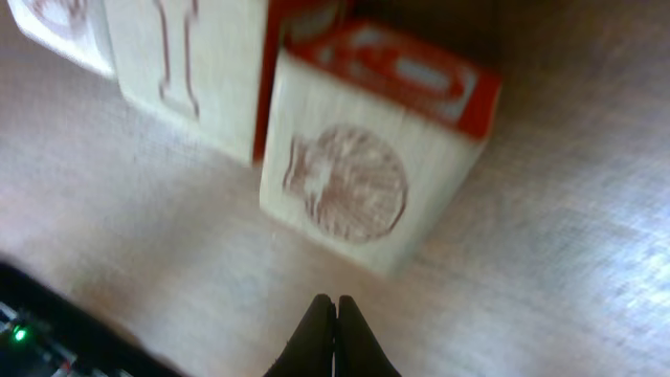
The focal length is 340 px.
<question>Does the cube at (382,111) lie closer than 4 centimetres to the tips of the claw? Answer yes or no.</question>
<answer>no</answer>
